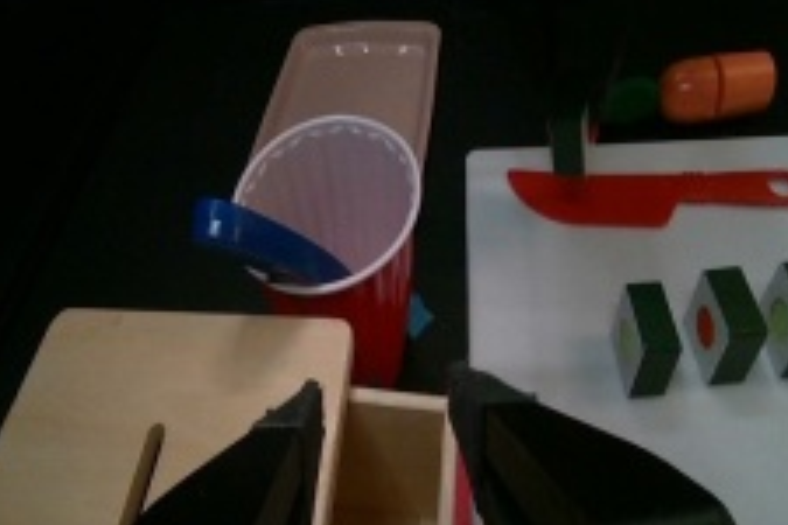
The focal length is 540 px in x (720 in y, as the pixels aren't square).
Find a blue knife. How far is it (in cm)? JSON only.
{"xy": [236, 225], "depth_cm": 19.4}
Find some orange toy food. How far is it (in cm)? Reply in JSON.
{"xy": [723, 85], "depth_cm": 37.9}
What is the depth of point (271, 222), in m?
0.21
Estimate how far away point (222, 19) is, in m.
0.58
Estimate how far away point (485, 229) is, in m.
0.38
